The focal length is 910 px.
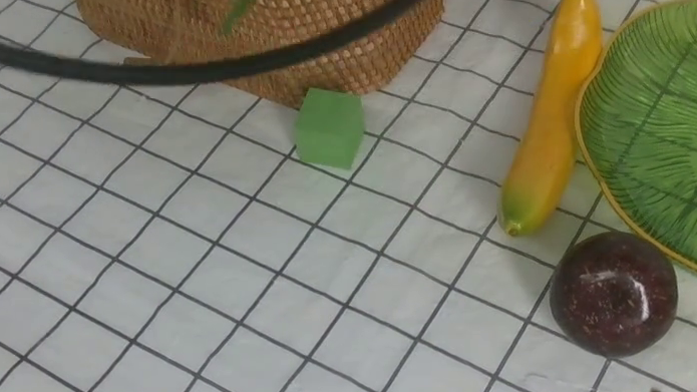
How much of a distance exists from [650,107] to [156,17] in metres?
0.328

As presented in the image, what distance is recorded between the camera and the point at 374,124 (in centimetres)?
60.4

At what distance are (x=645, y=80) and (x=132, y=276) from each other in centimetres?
34.6

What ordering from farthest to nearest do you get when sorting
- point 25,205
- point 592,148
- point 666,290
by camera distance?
point 25,205 → point 592,148 → point 666,290

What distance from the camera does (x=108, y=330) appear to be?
1.728 feet

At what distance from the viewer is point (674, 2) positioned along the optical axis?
596 millimetres

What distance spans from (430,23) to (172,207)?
0.222m

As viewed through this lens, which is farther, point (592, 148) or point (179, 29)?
point (179, 29)

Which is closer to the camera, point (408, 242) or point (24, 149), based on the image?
point (408, 242)

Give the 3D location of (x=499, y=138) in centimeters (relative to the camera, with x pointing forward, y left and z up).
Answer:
(58.7, -9.7, 3.7)

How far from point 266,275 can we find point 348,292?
2.02 inches

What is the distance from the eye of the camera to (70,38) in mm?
695

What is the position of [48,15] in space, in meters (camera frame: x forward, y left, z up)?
(0.714, 0.231, 0.138)

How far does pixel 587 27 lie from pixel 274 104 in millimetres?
210

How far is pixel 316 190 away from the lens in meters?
0.574

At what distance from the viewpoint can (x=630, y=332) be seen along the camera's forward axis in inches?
17.60

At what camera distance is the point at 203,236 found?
22.13 inches

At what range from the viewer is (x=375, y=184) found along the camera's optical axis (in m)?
0.573

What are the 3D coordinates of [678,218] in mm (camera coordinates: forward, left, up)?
(533, -193, -13)

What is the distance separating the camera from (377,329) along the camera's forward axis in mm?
506

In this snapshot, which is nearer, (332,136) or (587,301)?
(587,301)

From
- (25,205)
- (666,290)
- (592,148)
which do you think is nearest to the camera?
(666,290)

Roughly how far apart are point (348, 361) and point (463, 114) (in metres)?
0.197
